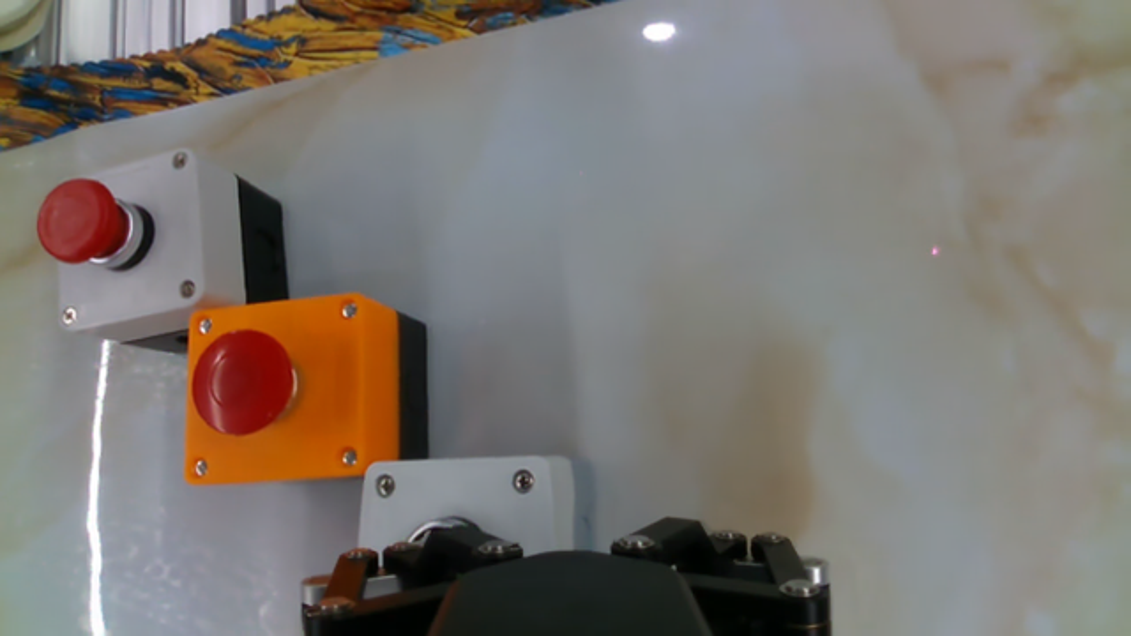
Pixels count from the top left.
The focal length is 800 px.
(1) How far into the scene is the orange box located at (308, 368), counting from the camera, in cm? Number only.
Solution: 31.7
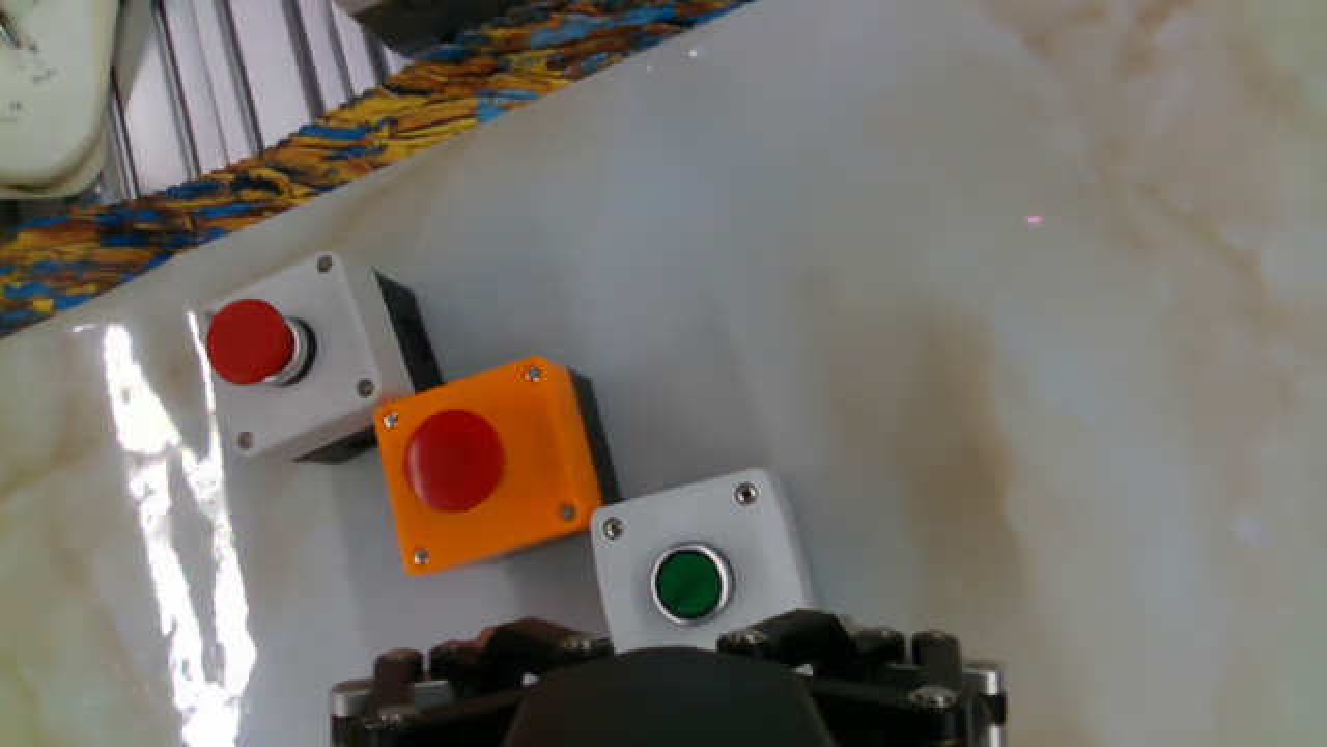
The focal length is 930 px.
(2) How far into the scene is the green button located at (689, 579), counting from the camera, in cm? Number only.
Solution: 33.7
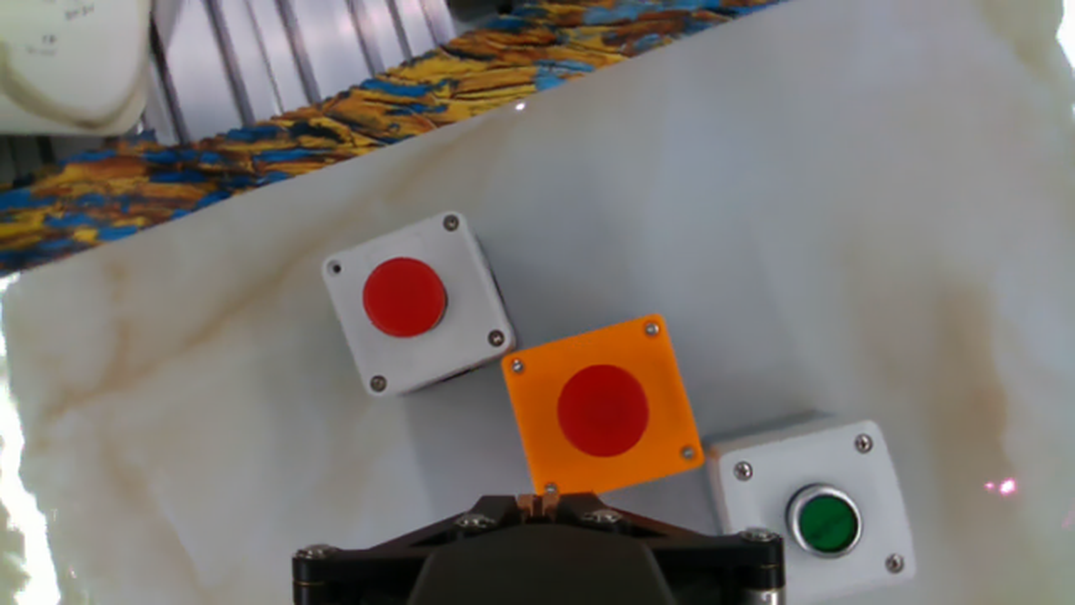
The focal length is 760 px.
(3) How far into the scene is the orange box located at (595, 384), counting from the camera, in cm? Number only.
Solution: 32.8
